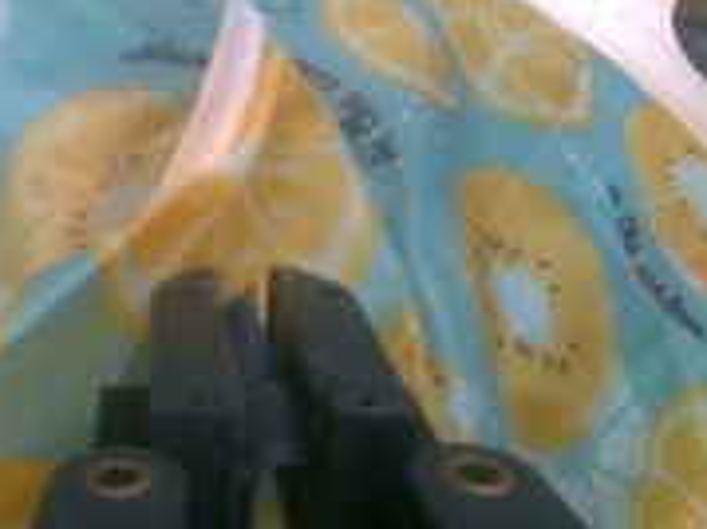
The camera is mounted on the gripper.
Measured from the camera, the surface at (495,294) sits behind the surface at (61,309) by 6 centimeters.
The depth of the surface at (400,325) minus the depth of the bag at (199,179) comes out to 3 centimeters.
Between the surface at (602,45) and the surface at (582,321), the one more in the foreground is the surface at (582,321).
